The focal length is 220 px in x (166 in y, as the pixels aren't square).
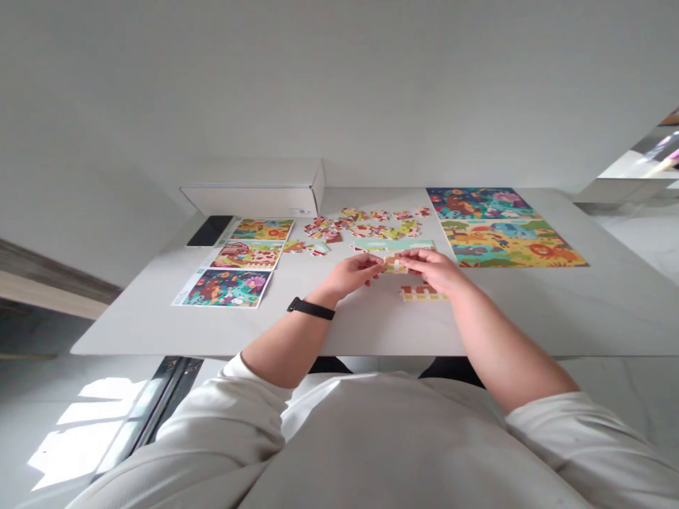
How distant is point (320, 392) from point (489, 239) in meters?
0.633

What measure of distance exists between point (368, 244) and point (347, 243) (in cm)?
5.7

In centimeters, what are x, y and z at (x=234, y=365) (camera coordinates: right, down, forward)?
(-14.7, 20.7, 31.8)

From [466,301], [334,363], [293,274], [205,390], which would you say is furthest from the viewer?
[334,363]

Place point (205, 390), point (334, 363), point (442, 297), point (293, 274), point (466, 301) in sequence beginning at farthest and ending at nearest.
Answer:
point (334, 363) > point (293, 274) > point (442, 297) > point (466, 301) > point (205, 390)

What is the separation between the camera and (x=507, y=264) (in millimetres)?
518

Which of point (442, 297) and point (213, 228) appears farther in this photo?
point (213, 228)

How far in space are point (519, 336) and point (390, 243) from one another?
37.2cm

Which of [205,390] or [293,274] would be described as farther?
[293,274]

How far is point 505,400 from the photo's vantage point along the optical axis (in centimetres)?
29.4

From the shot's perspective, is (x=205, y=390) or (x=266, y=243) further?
(x=266, y=243)

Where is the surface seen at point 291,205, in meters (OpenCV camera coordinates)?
(-0.152, -0.210, 0.745)

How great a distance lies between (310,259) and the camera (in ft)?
1.861

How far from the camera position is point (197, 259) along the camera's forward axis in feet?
1.928

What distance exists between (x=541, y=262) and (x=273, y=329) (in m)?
0.642

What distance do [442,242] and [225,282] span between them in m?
0.554

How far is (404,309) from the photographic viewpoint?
1.460ft

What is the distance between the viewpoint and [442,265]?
397 mm

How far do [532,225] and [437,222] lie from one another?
287mm

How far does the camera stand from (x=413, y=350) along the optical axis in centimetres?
38.4

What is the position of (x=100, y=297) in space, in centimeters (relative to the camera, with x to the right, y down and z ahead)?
(-72.8, 17.6, 73.6)

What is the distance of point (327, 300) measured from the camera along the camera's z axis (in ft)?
1.299

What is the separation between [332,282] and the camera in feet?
1.322
